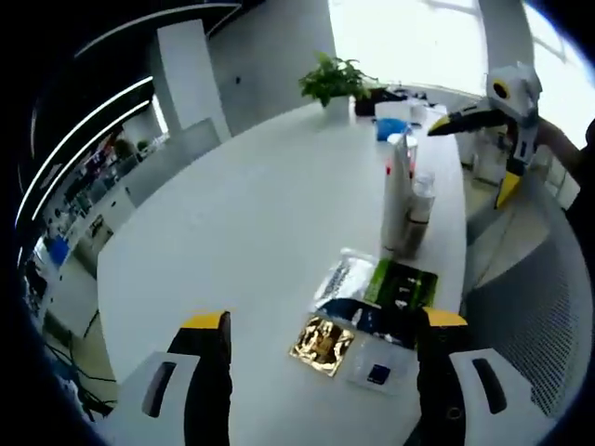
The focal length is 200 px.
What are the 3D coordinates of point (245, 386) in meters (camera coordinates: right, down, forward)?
(-0.091, 0.202, 0.179)

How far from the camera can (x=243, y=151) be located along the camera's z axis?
77.6 centimetres

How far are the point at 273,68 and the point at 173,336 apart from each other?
112.09 inches

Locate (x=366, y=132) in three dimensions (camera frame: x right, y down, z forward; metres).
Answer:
(0.200, -0.388, 0.710)

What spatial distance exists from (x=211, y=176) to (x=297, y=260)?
0.561 metres

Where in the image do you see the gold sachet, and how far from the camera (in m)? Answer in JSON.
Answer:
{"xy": [323, 339], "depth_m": 0.220}

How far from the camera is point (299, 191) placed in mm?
457

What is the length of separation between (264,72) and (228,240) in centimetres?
270.4

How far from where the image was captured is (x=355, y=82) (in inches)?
30.12

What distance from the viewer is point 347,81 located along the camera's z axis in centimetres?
75.2

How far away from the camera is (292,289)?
0.279 meters

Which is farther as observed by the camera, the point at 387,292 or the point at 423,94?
the point at 423,94

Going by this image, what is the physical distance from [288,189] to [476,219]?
42.8cm

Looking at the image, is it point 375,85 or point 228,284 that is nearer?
point 228,284

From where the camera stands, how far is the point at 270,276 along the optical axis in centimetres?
30.2

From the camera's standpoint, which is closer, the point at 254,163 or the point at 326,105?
the point at 254,163

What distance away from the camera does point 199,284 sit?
1.002 feet

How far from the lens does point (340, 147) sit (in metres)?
0.621
